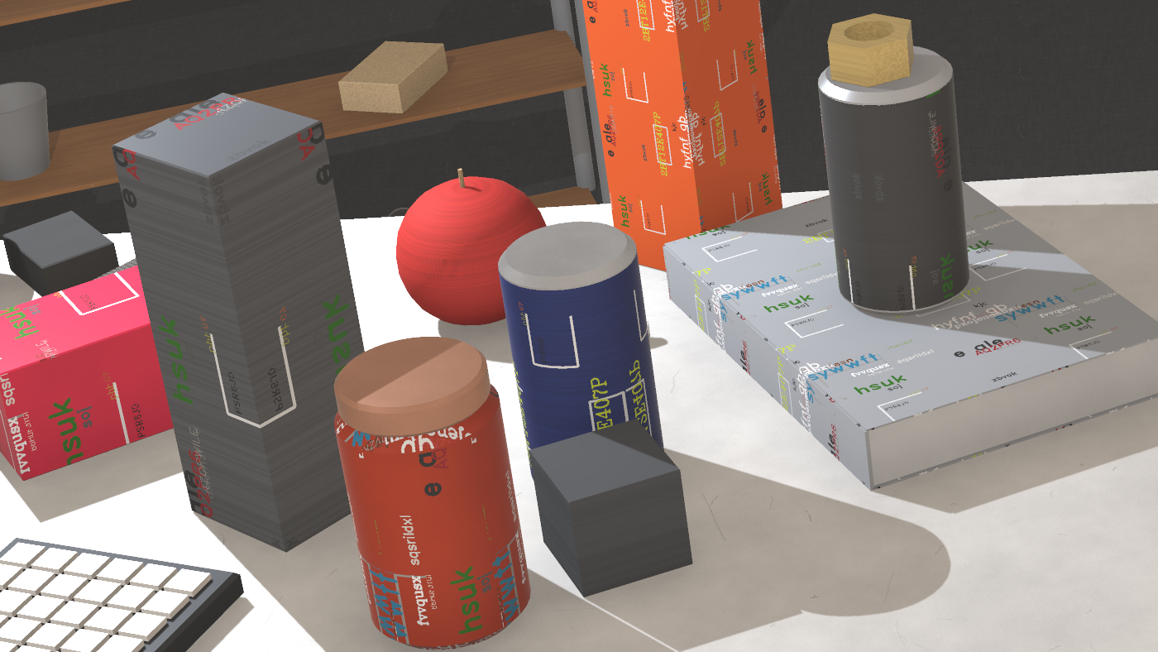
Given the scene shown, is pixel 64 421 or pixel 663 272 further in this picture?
pixel 663 272

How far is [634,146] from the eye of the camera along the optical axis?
5.374 ft

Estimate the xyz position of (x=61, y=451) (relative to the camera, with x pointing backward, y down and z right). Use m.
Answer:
(-1.552, 0.064, -0.266)

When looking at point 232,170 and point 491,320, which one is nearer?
point 232,170

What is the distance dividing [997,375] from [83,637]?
1.466 feet

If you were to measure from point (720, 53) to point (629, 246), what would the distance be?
22.4 centimetres

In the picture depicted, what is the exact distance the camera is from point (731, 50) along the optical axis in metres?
1.618

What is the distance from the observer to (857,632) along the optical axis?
132.6 cm

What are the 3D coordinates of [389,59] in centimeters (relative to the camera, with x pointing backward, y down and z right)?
(-310.2, -27.4, -19.5)

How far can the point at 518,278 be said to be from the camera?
1.409 meters

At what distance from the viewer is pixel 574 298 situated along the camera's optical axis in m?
1.400

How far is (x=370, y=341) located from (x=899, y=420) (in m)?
0.343

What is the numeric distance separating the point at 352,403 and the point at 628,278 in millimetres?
169

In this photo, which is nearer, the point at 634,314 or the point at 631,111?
the point at 634,314

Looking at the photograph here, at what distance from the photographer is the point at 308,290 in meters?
1.420

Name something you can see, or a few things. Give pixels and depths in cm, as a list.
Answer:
- nut (871, 50): 145.5 cm
- box (59, 253): 173.5 cm

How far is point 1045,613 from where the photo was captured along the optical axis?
4.330ft

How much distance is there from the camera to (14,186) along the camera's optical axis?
3.019 metres
